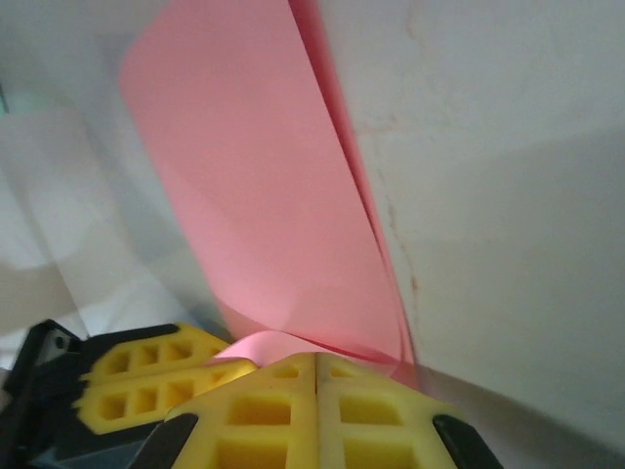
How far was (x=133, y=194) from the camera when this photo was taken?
20.0 centimetres

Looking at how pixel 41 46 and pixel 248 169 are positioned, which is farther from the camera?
pixel 41 46

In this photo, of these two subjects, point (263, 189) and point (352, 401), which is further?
point (263, 189)

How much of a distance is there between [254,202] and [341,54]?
2.16 inches

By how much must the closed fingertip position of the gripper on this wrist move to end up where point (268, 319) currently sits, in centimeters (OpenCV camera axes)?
(-1.7, -0.3, 4.6)

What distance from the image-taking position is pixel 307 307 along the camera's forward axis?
0.387 ft

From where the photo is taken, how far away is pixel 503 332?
0.072 metres

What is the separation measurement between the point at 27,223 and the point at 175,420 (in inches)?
27.17

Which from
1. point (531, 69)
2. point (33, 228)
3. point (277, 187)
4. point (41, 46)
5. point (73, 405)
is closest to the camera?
point (531, 69)

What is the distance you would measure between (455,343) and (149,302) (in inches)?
8.93

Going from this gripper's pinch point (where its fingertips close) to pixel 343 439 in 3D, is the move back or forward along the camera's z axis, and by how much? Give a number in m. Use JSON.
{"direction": "back", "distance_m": 0.036}

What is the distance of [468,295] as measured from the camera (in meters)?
0.075

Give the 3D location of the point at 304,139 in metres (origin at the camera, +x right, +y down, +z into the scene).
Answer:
(-0.002, -0.023, 0.091)

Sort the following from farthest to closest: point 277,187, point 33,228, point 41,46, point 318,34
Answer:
point 33,228, point 41,46, point 277,187, point 318,34

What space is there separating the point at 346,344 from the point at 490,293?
5.0cm

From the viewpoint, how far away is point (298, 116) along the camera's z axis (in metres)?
0.090

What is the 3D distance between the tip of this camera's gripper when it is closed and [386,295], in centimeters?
2.6

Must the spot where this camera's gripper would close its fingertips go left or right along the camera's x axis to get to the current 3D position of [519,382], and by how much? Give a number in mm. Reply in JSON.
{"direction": "right", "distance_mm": 39}

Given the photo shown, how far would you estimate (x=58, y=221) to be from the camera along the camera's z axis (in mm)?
428

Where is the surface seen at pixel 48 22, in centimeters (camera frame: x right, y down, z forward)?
(-13.7, -11.0, 19.8)

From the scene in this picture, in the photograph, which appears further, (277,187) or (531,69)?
(277,187)

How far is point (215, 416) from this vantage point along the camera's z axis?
0.064 m

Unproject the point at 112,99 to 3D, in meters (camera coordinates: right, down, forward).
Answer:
(-0.089, -0.061, 0.172)

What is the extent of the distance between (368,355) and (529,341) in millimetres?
45

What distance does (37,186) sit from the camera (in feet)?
1.464

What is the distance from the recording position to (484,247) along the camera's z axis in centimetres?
6.8
